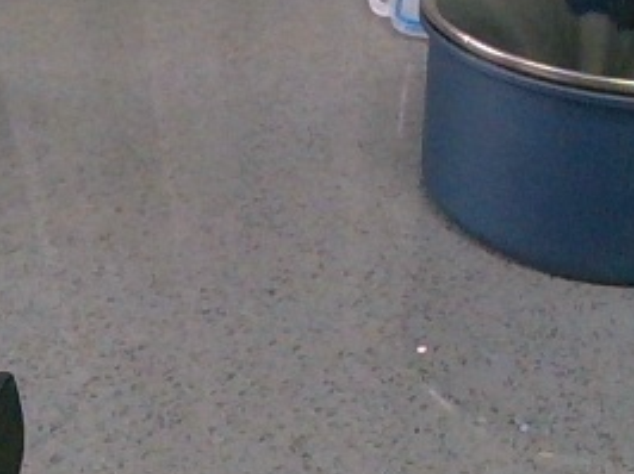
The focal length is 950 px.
Input: Could you tell me how far apart the dark blue pot located at x=618, y=136 and the surface at x=368, y=406 really are? [centimetres] Number only.
Output: 13.0
Input: farther from camera: the surface at x=8, y=29 than the surface at x=415, y=344? Reply YES or NO.
Output: YES
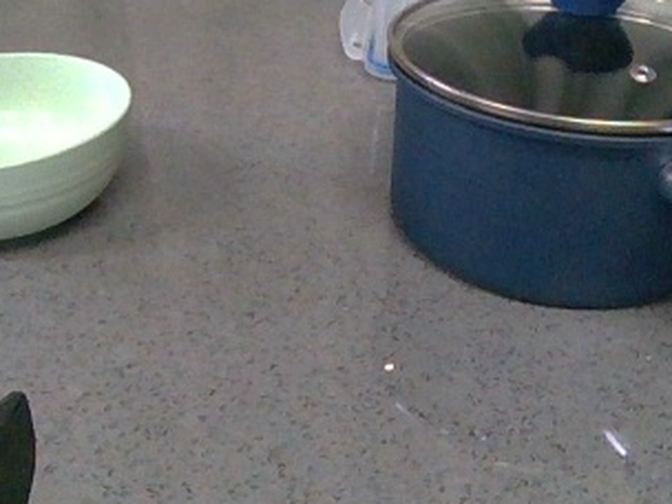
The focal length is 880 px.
Input: Could you tell me how far apart the surface at x=648, y=284 and the dark blue pot located at x=586, y=144 really are? [centimetres] Number only.
Output: 7.7
Input: farther from camera: the surface at x=520, y=173 than the surface at x=140, y=487? Reply YES or NO.
Output: YES
